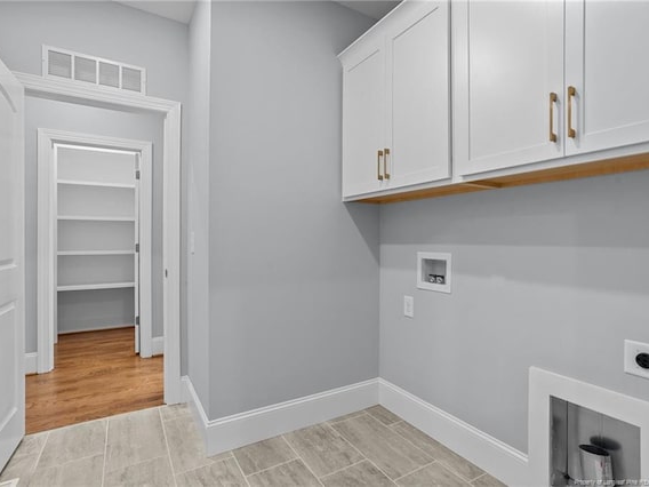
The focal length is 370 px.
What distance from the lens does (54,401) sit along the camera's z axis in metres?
2.67

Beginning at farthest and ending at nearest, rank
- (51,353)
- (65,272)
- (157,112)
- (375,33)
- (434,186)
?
(65,272)
(51,353)
(157,112)
(375,33)
(434,186)

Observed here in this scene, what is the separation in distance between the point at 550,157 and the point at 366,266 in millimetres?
1405

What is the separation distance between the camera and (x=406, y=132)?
6.14 feet

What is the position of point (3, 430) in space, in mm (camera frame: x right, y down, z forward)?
(-1600, 934, 1880)

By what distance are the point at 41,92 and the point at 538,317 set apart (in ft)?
9.92

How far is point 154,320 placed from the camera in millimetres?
3861

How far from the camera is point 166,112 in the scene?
263 centimetres

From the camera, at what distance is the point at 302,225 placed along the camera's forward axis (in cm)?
227

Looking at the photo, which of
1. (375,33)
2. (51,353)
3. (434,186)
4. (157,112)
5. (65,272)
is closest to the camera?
(434,186)

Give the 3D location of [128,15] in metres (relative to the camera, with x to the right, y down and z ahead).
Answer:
(-1.32, -1.54, 2.53)

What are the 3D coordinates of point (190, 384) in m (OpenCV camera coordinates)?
(-0.90, 0.95, 2.51)

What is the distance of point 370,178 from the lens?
7.03 ft

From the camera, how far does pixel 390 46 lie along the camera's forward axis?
6.43 ft

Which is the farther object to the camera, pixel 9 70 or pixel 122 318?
pixel 122 318

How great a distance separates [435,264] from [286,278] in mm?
886

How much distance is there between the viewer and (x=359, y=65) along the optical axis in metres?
2.23

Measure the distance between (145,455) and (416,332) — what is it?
164 cm

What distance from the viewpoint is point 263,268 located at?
2.15 m

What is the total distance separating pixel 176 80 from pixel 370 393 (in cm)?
259

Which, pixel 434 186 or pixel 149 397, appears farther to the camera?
pixel 149 397

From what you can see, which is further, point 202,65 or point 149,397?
point 149,397

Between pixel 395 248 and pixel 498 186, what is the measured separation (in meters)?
0.82
